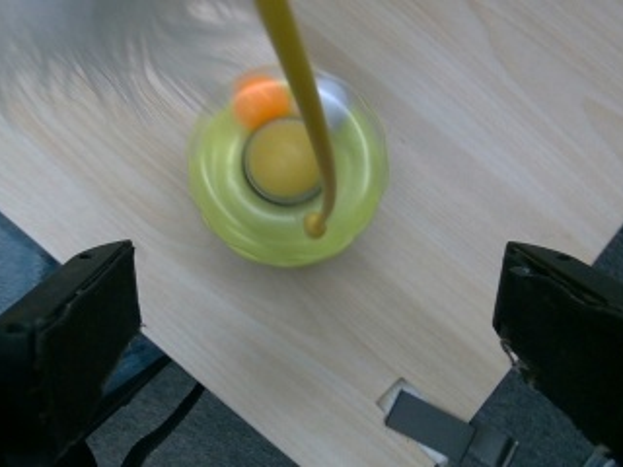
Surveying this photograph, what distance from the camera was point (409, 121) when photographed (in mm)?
237

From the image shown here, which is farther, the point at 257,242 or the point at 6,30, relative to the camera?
the point at 6,30

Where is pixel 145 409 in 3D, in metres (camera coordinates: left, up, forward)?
(0.345, -0.366, 0.851)

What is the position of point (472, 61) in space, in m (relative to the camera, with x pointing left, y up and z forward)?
(-0.089, 0.096, 0.241)

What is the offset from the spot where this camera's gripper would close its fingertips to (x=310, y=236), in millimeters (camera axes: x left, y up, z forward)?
(1, 5, 69)

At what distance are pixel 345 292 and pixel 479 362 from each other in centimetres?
8.1

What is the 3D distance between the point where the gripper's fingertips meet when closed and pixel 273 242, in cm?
7.2

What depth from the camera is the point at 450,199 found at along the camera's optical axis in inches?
9.29

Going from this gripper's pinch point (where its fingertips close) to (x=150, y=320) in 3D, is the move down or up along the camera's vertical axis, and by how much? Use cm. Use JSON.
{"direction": "down", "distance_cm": 4.0}

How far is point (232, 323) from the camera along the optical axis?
0.224m

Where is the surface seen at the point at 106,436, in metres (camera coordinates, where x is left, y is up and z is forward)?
(0.427, -0.424, 0.846)

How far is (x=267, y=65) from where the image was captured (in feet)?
0.763

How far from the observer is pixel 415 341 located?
23.0cm

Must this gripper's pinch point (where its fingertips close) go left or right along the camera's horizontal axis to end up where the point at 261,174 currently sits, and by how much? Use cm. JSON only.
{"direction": "left", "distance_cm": 2.1}

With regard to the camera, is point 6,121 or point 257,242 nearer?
point 257,242

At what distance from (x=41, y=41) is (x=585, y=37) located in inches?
11.96

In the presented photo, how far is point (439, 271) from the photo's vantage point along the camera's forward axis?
0.765 ft

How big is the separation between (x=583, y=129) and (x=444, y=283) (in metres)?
0.115

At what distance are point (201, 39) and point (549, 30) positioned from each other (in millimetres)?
195

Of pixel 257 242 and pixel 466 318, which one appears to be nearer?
pixel 257 242

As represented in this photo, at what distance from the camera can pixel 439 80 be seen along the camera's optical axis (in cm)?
23.9

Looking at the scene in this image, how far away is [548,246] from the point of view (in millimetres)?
238

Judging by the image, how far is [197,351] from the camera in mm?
221

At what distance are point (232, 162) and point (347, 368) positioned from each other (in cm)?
12.5
